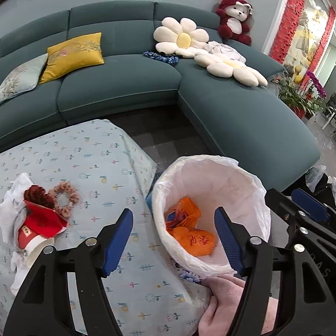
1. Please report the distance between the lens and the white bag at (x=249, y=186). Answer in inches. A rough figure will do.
About 13 in
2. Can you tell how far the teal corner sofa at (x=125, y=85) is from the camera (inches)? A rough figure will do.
About 28 in
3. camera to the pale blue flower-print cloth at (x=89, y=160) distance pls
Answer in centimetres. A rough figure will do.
About 34 cm
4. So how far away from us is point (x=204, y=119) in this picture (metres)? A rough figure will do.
About 0.68 m
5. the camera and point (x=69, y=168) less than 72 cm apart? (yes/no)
Yes
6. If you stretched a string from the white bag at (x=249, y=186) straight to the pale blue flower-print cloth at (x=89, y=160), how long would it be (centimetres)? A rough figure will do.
About 38 cm
